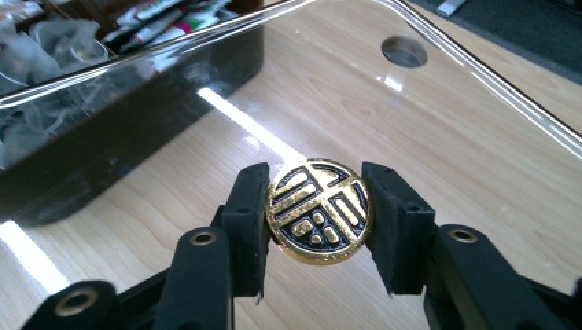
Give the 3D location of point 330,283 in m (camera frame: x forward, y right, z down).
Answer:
(0.194, 0.026, 0.078)

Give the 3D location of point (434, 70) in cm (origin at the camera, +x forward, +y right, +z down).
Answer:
(30.0, 14.5, -9.5)

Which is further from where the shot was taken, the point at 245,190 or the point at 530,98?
the point at 530,98

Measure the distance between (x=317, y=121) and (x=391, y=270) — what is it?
0.635ft

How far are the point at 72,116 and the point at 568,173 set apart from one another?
382mm

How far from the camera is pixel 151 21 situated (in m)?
0.239

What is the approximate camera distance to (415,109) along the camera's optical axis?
0.273 m

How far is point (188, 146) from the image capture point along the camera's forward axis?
0.237 metres

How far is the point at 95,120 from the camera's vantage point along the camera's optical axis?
0.566 feet

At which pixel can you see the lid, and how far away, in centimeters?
[439,124], 26.6 centimeters

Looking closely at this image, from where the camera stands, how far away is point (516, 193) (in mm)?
237

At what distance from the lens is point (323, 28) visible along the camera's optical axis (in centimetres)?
32.1

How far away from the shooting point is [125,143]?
0.201 metres

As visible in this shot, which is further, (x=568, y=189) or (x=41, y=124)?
(x=568, y=189)

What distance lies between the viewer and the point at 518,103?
0.934ft

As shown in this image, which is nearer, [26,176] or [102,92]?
[26,176]

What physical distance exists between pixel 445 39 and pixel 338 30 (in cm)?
11.9

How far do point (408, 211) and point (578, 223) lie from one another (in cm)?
25.0

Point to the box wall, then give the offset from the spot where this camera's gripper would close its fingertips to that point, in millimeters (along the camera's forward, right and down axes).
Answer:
[137,129], offset (91, -113, -30)

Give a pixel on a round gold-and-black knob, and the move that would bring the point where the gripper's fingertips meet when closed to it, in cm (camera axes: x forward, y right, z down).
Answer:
[316, 209], offset (-2.5, -0.1, 0.7)
